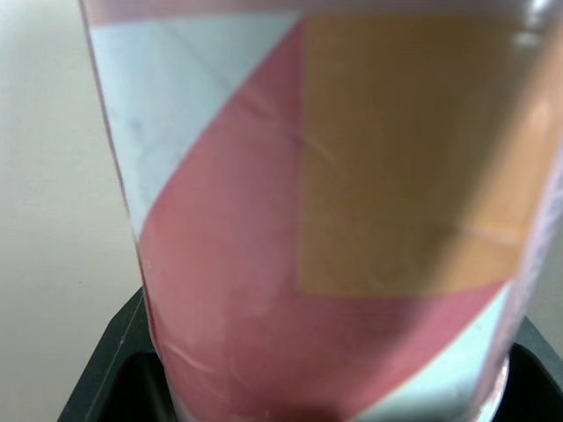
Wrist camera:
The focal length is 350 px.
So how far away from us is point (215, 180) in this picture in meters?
0.051
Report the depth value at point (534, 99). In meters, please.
0.075
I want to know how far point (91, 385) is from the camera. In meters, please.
0.057
